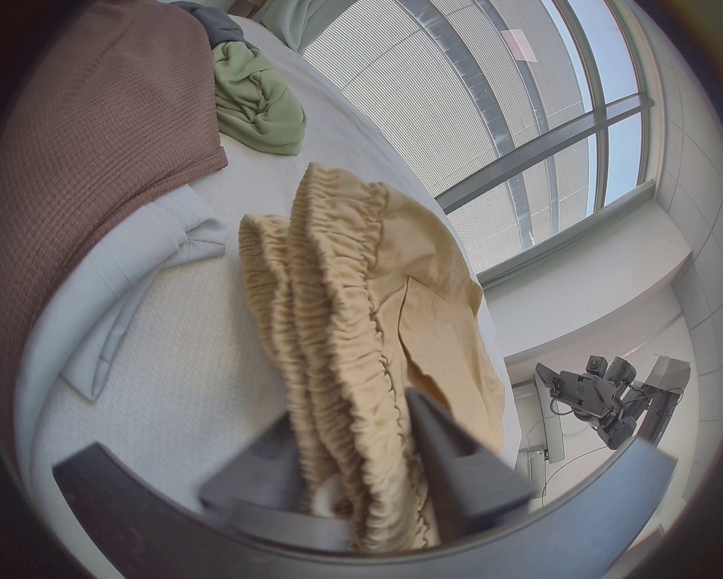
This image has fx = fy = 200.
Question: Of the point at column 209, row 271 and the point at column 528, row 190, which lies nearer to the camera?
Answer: the point at column 209, row 271

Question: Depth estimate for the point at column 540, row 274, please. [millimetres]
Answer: 1499 mm

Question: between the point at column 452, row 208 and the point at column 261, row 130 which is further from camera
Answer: the point at column 452, row 208

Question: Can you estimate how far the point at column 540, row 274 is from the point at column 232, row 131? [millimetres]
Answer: 2333 mm

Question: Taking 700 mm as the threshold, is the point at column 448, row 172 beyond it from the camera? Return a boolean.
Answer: true

